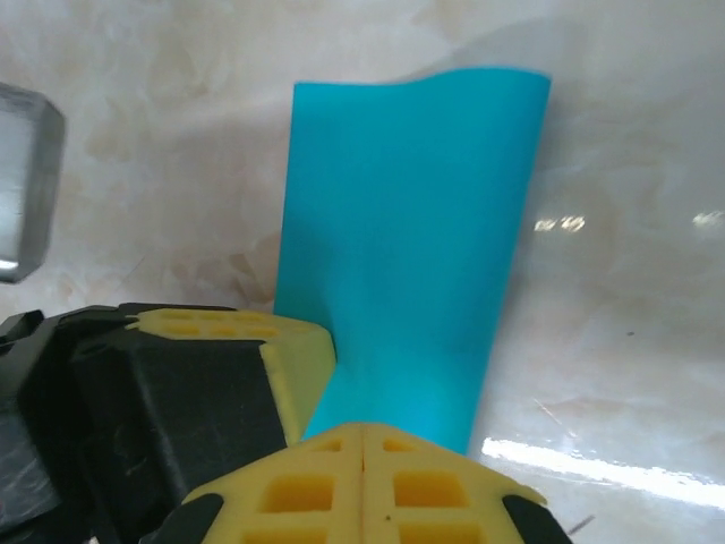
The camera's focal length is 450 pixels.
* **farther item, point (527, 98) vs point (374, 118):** point (374, 118)
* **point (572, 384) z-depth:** 12.7cm
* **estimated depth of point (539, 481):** 13.5cm
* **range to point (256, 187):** 17.0cm
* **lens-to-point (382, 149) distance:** 14.4cm
